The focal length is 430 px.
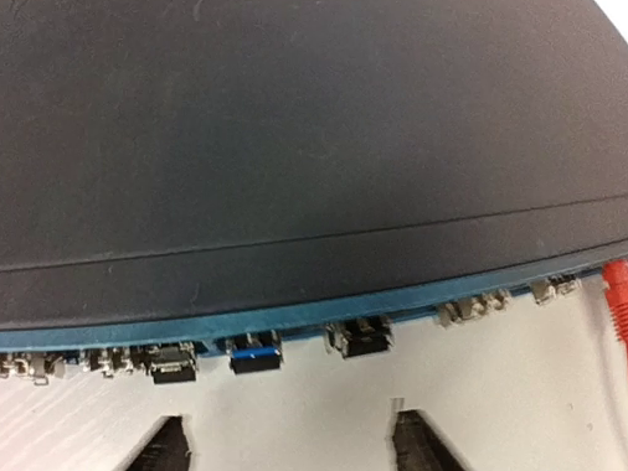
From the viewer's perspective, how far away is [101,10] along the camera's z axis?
0.13 metres

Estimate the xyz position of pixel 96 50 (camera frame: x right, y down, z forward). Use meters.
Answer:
(-0.074, -0.063, 0.123)

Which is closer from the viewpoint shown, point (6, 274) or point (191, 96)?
point (6, 274)

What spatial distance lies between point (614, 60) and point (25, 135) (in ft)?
0.83

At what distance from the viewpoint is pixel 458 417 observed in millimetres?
134

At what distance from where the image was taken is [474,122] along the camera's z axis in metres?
0.13

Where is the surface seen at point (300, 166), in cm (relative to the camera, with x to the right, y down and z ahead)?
(-0.3, -1.9, 11.4)

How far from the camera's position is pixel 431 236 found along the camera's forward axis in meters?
0.11

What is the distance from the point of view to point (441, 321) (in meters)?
0.14

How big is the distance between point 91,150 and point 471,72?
0.13 m

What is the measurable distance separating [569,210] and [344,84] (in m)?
0.08

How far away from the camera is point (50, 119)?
4.31 inches

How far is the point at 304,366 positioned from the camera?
13.5 cm

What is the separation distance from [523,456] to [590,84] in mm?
153

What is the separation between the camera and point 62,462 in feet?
0.36

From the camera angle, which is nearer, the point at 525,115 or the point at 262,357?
the point at 262,357

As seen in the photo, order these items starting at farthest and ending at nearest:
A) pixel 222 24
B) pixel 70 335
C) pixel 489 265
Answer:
1. pixel 222 24
2. pixel 489 265
3. pixel 70 335

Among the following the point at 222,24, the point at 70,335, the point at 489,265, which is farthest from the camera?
the point at 222,24

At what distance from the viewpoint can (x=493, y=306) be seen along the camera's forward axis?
0.385ft

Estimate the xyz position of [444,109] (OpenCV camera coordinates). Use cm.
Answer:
(4.3, -4.0, 13.0)

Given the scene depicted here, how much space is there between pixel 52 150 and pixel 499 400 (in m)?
0.17

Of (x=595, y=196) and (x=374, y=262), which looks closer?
(x=374, y=262)

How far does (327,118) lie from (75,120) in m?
0.08
